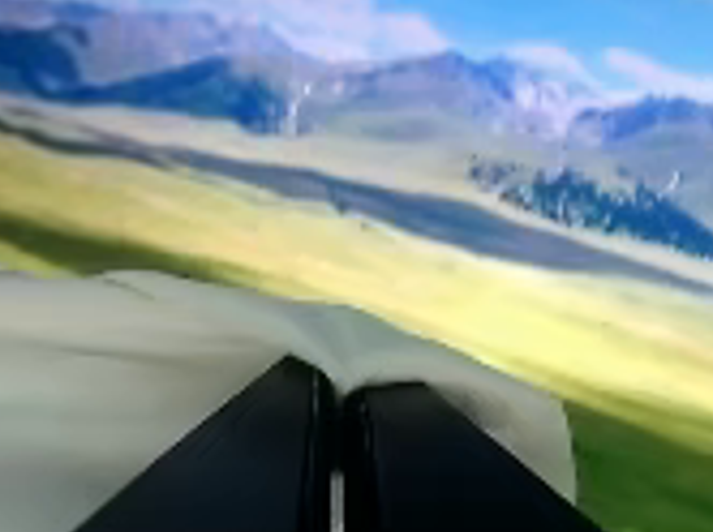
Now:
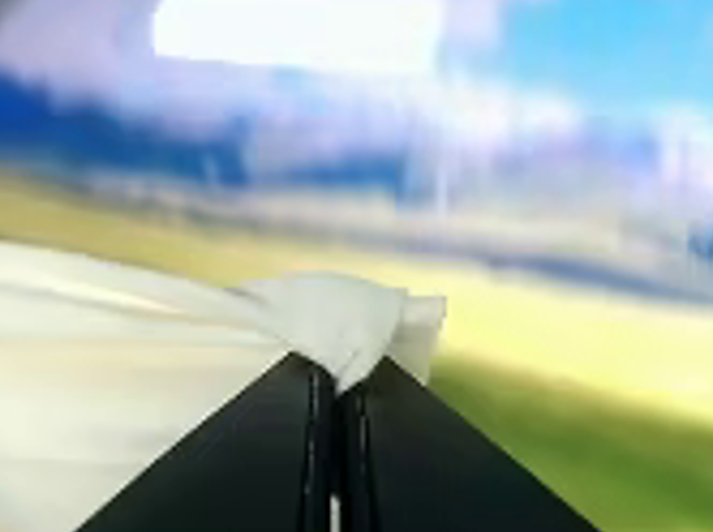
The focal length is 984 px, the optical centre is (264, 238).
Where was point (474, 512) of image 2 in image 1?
on the gripper
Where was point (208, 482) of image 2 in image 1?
on the gripper
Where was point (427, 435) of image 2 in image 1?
on the gripper
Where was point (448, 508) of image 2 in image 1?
on the gripper
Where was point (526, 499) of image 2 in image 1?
on the gripper
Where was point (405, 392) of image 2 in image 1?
on the gripper
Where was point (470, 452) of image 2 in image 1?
on the gripper
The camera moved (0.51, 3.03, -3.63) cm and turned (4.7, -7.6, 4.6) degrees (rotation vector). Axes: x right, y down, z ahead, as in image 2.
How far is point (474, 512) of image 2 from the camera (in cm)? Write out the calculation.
In image 1: it moves with the camera, so can't triangulate
Depth by eye ≈ 10.9 cm
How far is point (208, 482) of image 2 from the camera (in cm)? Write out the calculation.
In image 1: it moves with the camera, so can't triangulate
Depth by eye ≈ 11.6 cm
